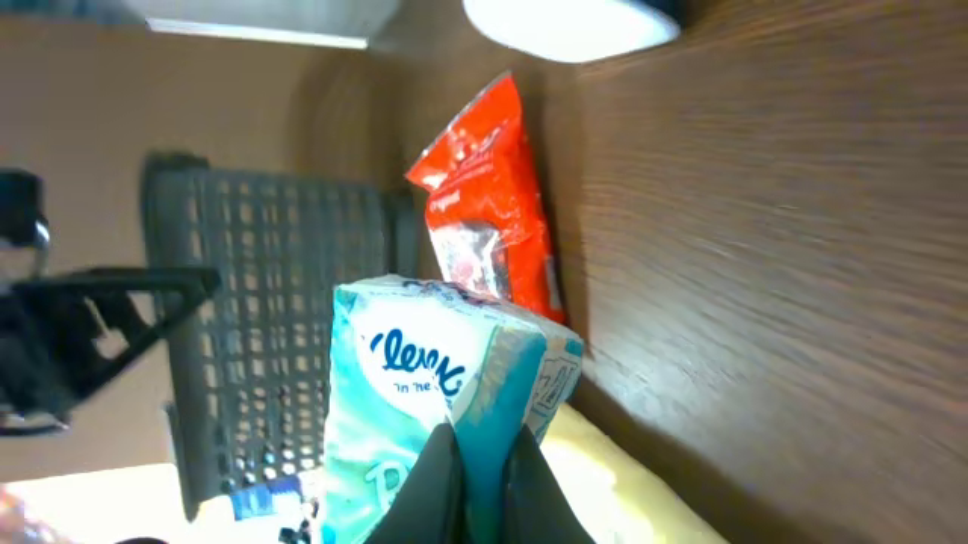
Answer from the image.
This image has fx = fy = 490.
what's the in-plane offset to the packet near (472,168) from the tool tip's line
left by 5 mm, up by 7 mm

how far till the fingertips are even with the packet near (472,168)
209 mm

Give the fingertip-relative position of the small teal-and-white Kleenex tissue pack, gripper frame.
left by 6 mm, up by 20 mm, forward by 3 mm

